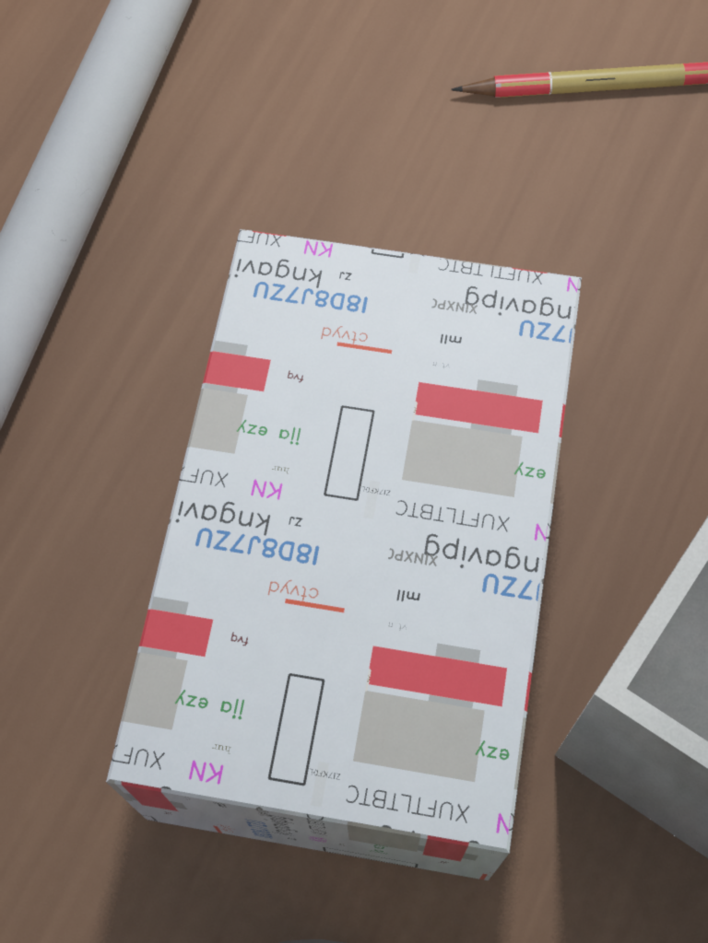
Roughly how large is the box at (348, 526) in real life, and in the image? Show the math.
True size: about 16.5 cm
Endpoints: (303, 847), (388, 251)
Size in pixels = sqrt((388 - 303)^2 + (847 - 251)^2) = 602 px
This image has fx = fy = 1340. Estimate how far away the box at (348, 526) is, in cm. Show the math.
Distance from the camera = focal length * true size / size in pixels = 1340 * 16.5 / 602 = 36.7 cm
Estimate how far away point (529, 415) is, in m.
0.35
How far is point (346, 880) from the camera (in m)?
0.37
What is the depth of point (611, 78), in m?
0.46
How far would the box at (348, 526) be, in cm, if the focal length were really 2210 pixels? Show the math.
Distance from the camera = focal length * true size / size in pixels = 2210 * 16.5 / 602 = 60.6 cm
